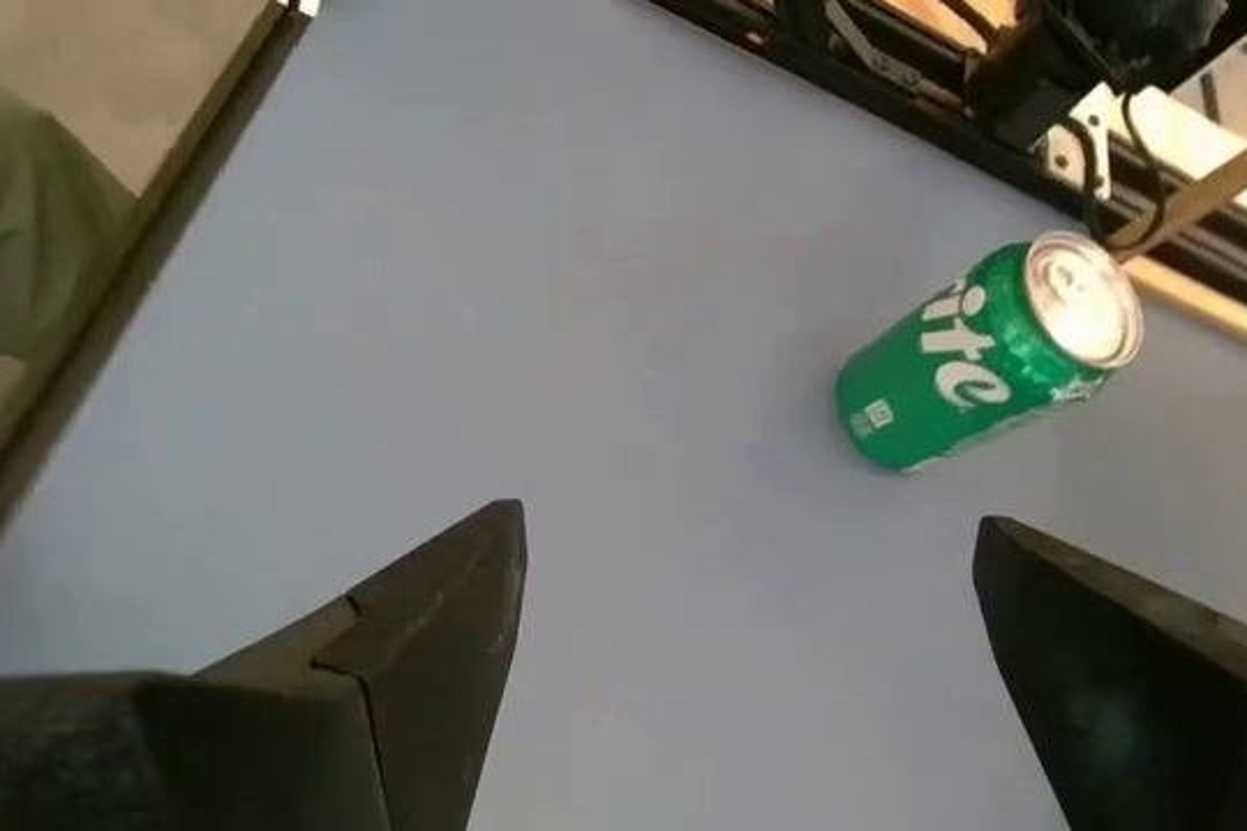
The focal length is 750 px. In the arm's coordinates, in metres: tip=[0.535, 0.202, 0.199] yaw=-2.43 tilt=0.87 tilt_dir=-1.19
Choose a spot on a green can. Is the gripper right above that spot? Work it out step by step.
Green can: at (1010, 347)
Going straight down, the gripper lands at: (527, 683)
Error right in the image ≈ 0.141 m
Error up in the image ≈ 0.110 m
Image right, in the arm's axes = (cos(yaw), sin(yaw)) = (cos(-2.43), sin(-2.43)) = (-0.757, -0.653)
Image up, in the arm's axes = (-sin(yaw), cos(yaw)) = (0.653, -0.757)
Move = error right · image right + error up · image up = 0.141 · (-0.757, -0.653) + 0.110 · (0.653, -0.757) = (-0.035, -0.175) m
Target = tip + move = (0.535, 0.202) + (-0.035, -0.175) = (0.500, 0.027) m
Distance to move = √((-0.035)² + (-0.175)²) = 0.178 m
Lined up (within 0.02 m)? 0.178 ≥ 0.02, so no
